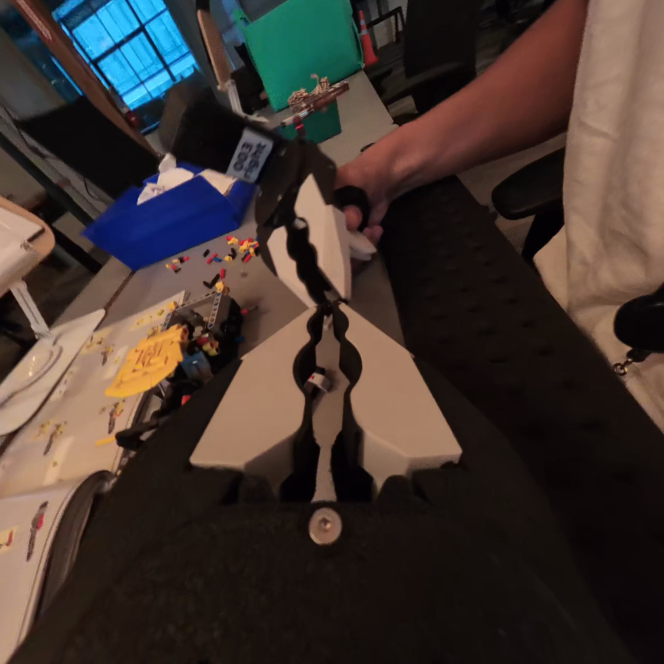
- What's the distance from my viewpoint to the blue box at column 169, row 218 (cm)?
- 48.8 centimetres
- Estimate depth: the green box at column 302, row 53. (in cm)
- 104.6 centimetres
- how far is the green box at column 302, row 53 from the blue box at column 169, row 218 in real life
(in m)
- 1.029 metres
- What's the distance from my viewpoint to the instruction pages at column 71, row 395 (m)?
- 0.359 metres
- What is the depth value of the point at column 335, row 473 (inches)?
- 7.1 inches
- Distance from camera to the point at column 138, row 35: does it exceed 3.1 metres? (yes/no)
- yes
